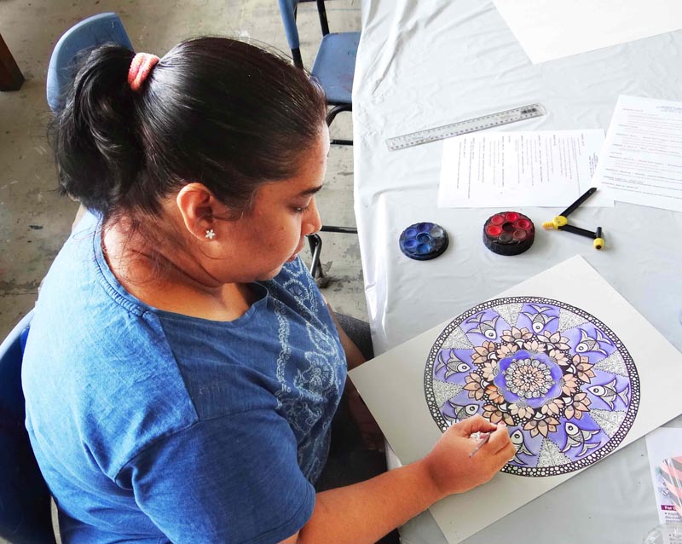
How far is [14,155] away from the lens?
98.3 inches

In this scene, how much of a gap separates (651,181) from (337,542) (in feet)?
2.54

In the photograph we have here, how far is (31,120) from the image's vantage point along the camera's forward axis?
261 cm

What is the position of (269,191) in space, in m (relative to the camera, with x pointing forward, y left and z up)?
(0.62, 0.07, 0.08)

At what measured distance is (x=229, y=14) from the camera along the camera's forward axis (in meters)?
2.96

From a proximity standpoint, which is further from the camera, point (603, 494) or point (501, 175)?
point (501, 175)

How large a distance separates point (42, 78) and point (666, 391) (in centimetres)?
293

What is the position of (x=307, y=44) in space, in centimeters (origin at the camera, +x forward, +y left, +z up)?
(274, 16, 106)

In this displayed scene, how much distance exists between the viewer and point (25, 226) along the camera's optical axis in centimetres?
228

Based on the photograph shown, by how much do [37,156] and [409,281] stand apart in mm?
2131

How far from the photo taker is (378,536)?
0.76 meters

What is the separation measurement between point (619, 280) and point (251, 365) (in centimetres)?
58

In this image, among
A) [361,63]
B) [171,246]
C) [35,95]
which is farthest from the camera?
[35,95]

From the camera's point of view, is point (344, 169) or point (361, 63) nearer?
point (361, 63)

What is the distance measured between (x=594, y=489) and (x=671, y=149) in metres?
0.64

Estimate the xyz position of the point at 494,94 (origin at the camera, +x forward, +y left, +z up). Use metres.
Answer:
(1.18, -0.31, 0.36)

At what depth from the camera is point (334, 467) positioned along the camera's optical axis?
988 mm

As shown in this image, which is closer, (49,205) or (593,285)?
(593,285)

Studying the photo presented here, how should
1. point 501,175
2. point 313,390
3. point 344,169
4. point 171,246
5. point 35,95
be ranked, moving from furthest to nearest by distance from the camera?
point 35,95 → point 344,169 → point 501,175 → point 313,390 → point 171,246

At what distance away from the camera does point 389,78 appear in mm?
1248

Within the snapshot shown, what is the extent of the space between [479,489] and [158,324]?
0.44 m

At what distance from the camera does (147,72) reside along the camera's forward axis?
61 centimetres

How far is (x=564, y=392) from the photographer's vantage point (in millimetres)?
795
